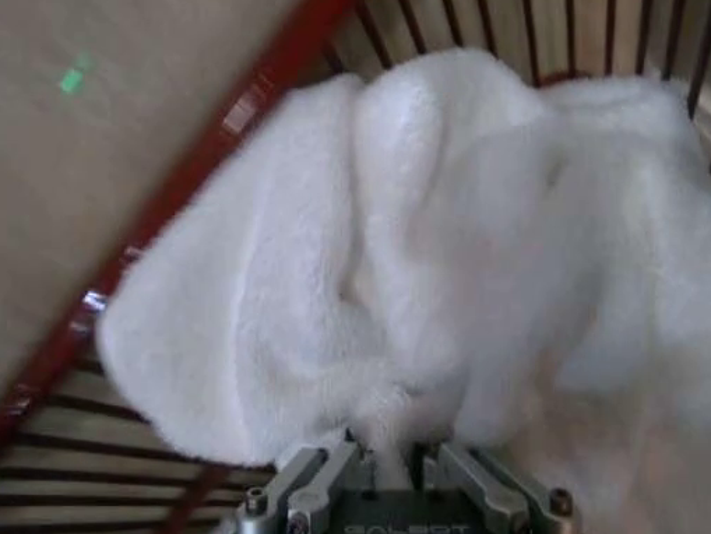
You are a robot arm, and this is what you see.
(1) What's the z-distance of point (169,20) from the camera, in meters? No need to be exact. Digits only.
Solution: 0.20
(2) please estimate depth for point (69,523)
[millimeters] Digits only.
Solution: 248
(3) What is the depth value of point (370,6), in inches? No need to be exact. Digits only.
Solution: 7
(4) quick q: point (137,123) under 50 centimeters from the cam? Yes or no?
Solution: Yes.
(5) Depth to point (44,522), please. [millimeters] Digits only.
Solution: 237
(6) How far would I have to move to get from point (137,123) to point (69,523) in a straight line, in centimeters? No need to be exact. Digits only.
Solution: 17
